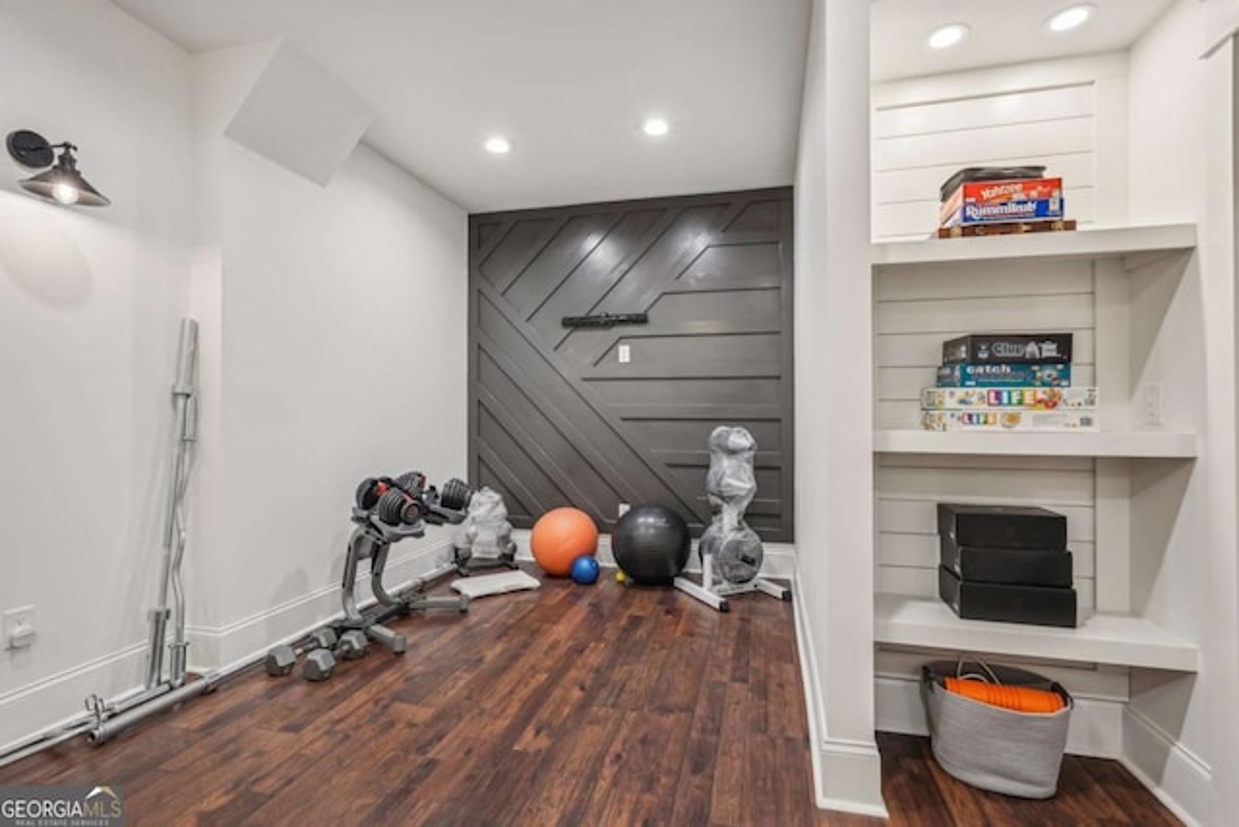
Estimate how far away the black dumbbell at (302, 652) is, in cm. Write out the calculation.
Edge pixels: (264, 662), (336, 642)
Physical size ≈ 33.4 cm
Size in pixels = sqrt((336 - 264)^2 + (662 - 642)^2) = 75 px
Focal length ≈ 570 px
Depth = focal length * physical size / size in pixels = 570 * 33.4 / 75 = 253.8 cm
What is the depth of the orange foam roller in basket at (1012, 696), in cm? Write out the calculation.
Edge pixels: (944, 687), (1068, 706)
Physical size ≈ 37.9 cm
Size in pixels = sqrt((1068 - 944)^2 + (706 - 687)^2) = 125 px
Depth = focal length * physical size / size in pixels = 570 * 37.9 / 125 = 172.8 cm
